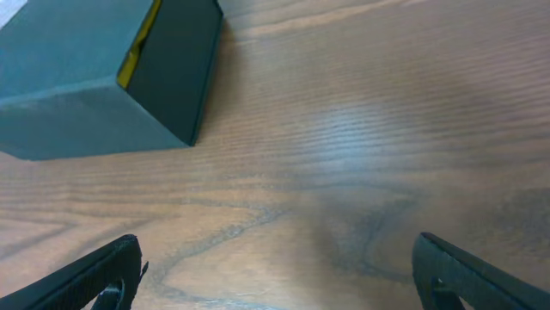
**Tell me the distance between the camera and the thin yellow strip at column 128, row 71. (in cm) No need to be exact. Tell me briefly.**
It's about 18 centimetres away.

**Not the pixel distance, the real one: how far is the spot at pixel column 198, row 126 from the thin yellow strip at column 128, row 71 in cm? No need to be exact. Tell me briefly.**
8 centimetres

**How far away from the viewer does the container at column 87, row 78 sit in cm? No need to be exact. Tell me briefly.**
Its depth is about 18 centimetres.

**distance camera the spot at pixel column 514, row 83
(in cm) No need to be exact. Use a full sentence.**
The camera is 19 centimetres from the spot at pixel column 514, row 83.

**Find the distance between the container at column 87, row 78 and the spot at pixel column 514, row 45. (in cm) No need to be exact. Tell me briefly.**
Looks like 30 centimetres.

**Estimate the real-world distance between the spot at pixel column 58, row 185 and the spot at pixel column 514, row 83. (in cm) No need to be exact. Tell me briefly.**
Roughly 40 centimetres.

